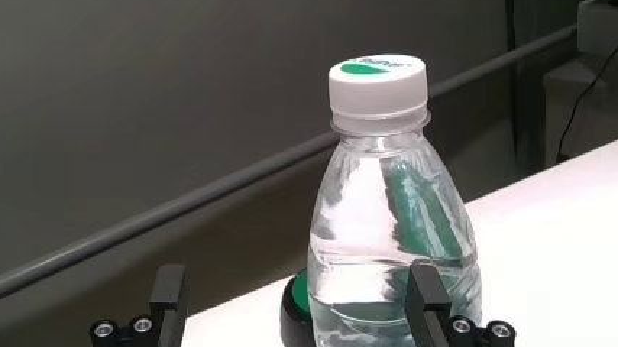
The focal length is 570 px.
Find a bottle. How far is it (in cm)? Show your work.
Pixel: (390, 211)
Opposite edges: (311, 230), (472, 230)
Span in pixels = 472 − 311 = 161 px
Physical span ≈ 5.8 cm
Distance = focal length × physical span ÷ span in pixels = 570 × 5.8 ÷ 161 = 20.5 cm
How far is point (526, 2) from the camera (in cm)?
133.3
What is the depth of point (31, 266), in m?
0.61
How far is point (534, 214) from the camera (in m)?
0.49
